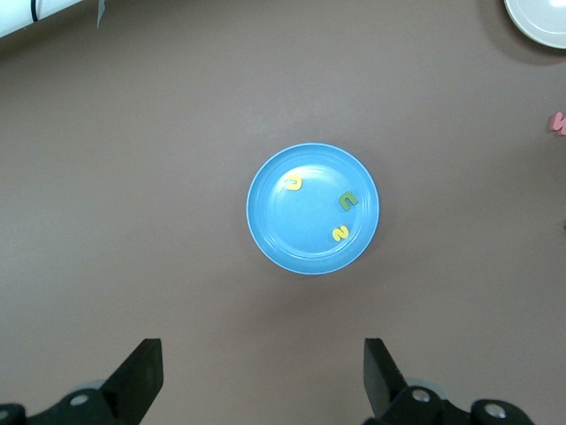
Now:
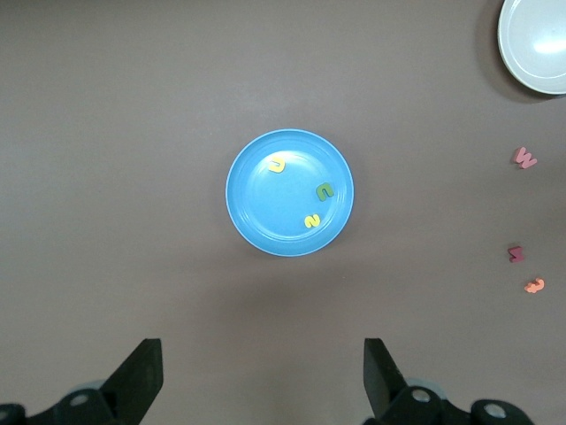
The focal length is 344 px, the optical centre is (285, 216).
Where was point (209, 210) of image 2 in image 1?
[234, 240]
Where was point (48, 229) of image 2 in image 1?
[87, 284]
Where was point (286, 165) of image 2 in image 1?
[304, 181]
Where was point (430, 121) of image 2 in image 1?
[446, 106]
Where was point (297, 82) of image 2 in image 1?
[299, 96]
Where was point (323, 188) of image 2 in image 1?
[345, 197]
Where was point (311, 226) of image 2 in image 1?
[340, 238]
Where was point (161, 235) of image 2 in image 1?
[192, 272]
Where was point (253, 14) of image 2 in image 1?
[243, 39]
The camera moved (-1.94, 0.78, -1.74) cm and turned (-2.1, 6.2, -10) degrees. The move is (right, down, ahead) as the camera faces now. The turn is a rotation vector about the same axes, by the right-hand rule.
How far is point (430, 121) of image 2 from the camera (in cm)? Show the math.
In image 1: (446, 106)
Lens distortion: small
With the camera's turn undone = (446, 106) rotated by (2.1, -6.2, 10) degrees = (421, 123)
Parallax in x = 421 - 430 = -9 px, too small to triangulate
Depth ≈ 54.5 cm
